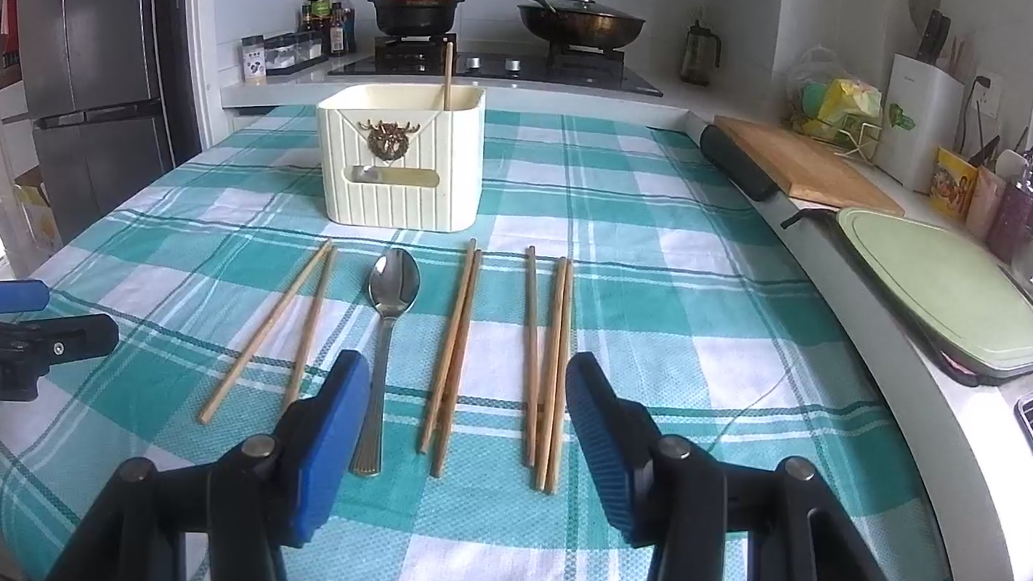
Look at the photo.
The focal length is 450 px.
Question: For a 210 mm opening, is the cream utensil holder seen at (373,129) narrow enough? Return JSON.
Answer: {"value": true}

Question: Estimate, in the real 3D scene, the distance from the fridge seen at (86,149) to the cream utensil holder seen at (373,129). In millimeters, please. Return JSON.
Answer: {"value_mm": 1249}

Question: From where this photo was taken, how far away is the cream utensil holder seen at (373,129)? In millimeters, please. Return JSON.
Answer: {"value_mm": 403}

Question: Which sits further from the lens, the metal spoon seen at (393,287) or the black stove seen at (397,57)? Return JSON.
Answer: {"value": "black stove"}

